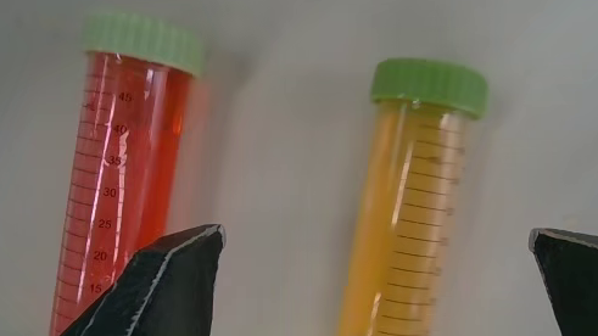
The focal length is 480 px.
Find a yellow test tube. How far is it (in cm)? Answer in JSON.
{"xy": [428, 100], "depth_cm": 14.1}
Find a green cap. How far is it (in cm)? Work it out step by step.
Position in the image: (124, 33)
Endpoints: (84, 26), (204, 54)
Apparent span = √((204 − 84)² + (54 − 26)²) = 123 px
True span ≈ 3.6 cm
Depth = focal length × true span / apparent span = 480 × 3.6 / 123 = 14.0 cm
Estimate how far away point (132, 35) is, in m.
0.141
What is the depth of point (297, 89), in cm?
16.6
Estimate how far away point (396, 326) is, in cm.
15.2
